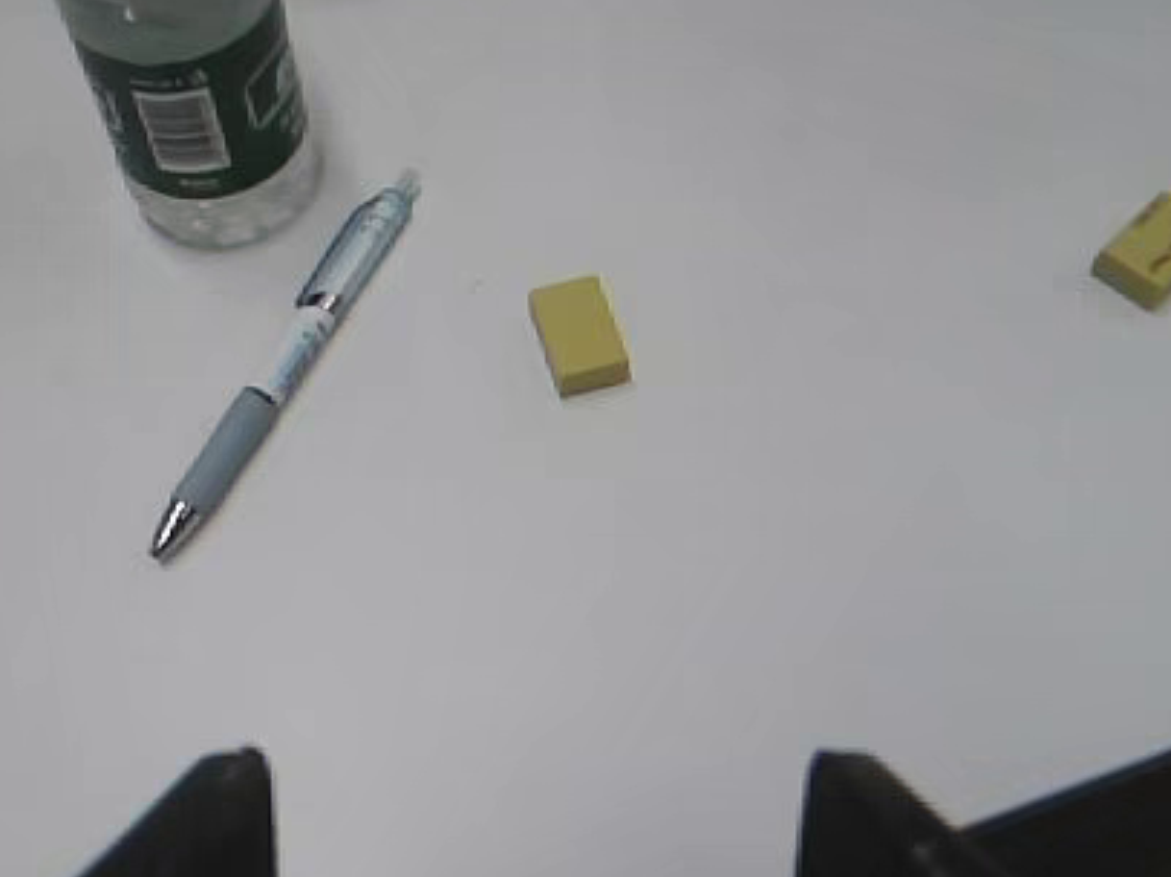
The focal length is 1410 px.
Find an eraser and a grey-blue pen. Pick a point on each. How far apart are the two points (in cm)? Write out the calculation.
Eraser: pixel (572, 315), depth ≈ 40.8 cm
Grey-blue pen: pixel (379, 220), depth ≈ 43.7 cm
Difference across the image ≈ 6.7 cm
Depth difference = 43.7 − 40.8 = 2.9 cm
Distance = √(difference across the image² + depth difference²) = √(6.7² + 2.9²) = 7.3 cm
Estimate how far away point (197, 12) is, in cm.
36.7
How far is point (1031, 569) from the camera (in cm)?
37.3
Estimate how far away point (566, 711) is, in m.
0.358
